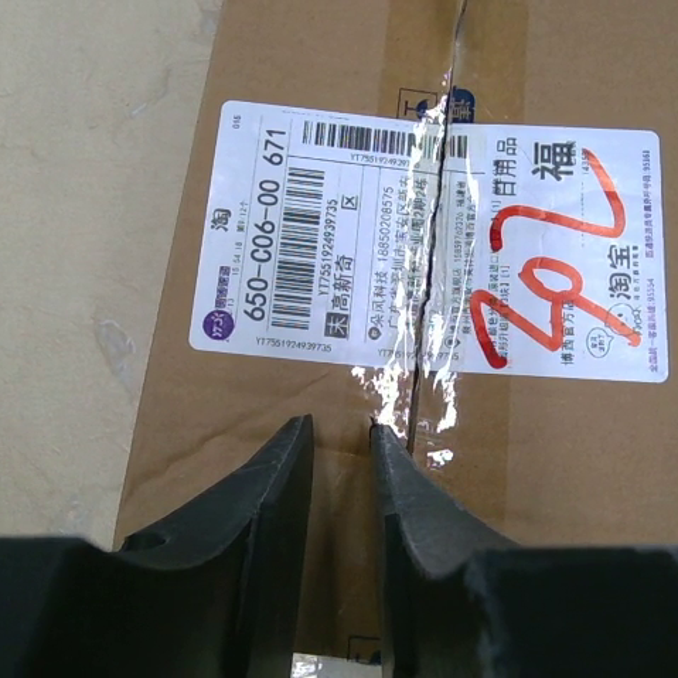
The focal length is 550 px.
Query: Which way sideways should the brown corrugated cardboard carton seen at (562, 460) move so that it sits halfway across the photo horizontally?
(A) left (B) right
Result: A
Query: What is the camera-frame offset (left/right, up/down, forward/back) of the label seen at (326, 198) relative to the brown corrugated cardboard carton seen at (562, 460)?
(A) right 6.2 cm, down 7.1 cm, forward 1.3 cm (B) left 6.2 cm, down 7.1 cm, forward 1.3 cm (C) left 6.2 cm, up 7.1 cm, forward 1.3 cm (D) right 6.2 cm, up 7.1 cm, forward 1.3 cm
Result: C
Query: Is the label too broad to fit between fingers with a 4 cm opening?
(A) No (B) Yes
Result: B
